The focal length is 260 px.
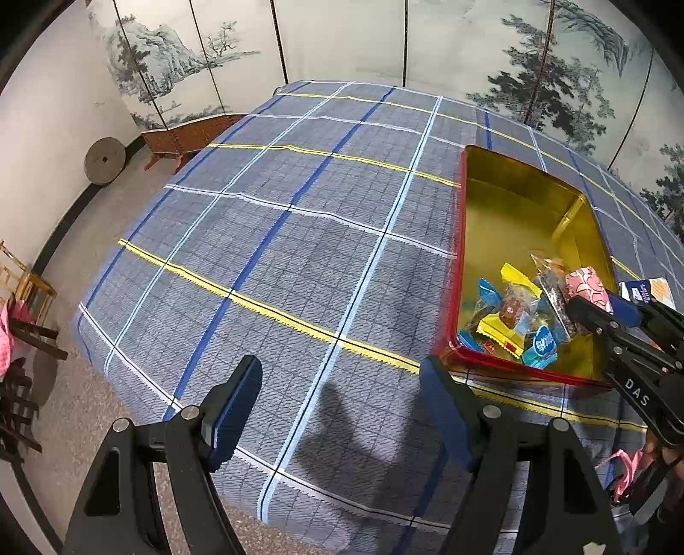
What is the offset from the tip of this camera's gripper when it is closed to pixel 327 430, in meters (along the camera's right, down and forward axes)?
(-0.009, 0.061, 0.031)

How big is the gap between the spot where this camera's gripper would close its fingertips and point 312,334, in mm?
70

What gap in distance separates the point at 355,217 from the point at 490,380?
190mm

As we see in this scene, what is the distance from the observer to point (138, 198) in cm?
139.9

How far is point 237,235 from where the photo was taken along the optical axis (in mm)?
250

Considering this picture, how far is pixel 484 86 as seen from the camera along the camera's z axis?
0.62m

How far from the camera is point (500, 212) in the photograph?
0.820 feet

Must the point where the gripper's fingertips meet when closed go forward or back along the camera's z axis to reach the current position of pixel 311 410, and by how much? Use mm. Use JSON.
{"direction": "forward", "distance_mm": 38}

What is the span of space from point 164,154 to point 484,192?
2188 millimetres

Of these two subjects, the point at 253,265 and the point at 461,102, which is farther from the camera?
the point at 461,102

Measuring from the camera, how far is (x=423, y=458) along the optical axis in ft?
0.48

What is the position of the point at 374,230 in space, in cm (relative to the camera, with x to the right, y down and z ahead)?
(3.2, -5.7, 24.2)

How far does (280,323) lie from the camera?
20.1 cm

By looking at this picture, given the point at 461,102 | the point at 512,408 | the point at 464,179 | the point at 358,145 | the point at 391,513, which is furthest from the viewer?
the point at 461,102

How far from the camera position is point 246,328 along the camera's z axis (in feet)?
0.66

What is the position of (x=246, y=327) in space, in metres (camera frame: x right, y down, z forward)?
(-0.076, 0.030, 0.201)

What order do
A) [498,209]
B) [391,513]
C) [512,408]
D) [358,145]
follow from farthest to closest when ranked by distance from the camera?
[358,145] → [498,209] → [512,408] → [391,513]

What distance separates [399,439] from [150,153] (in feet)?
9.14

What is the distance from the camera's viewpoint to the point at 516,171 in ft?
0.77

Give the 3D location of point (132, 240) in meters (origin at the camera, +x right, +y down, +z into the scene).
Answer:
(-0.279, -0.067, 0.266)

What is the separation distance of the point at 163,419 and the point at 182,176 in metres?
0.33

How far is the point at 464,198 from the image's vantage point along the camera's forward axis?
190 mm

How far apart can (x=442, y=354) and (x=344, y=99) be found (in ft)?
1.58

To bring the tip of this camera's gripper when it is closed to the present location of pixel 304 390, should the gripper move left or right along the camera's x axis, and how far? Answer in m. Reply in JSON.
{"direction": "left", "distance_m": 0.026}

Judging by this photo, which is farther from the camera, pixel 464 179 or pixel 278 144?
pixel 278 144

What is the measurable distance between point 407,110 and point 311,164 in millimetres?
237
